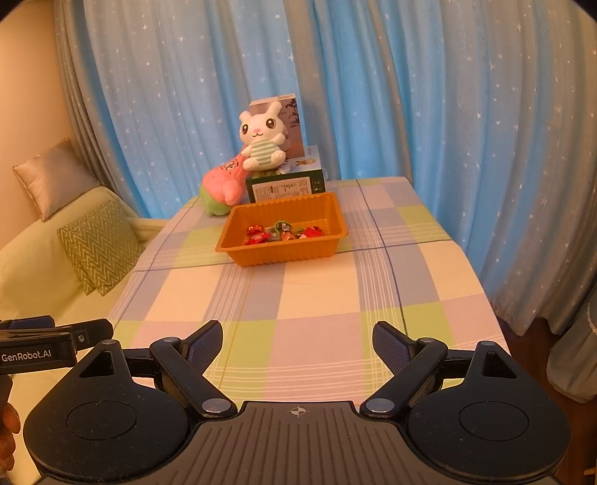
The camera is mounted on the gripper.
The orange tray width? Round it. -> 27 cm
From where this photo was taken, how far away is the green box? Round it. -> 70 cm
